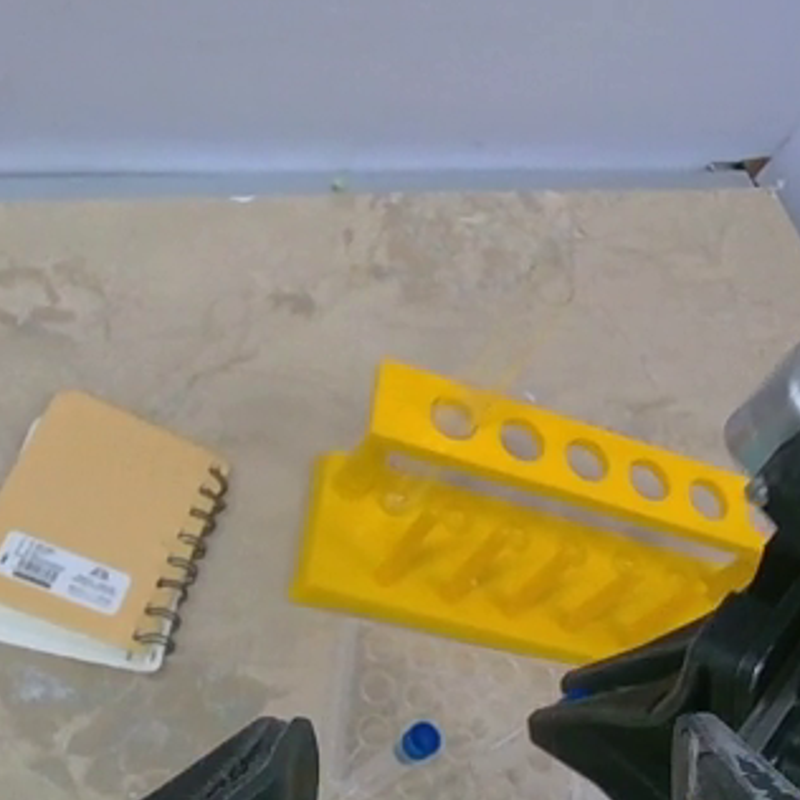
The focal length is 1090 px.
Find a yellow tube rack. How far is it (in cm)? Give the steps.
Position in the image: (527, 535)
Endpoints: (505, 650), (559, 415)
Apparent size = sqrt((559 - 505)**2 + (650 - 415)**2) = 241 px
Actual size ~ 11.6 cm
Distance = focal length * actual size / apparent size = 1090 * 11.6 / 241 = 52.5 cm
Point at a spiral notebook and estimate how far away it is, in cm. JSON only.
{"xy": [72, 578], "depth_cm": 43.8}
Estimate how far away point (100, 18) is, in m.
0.479
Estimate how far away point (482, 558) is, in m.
0.530
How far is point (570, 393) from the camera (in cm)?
62.3
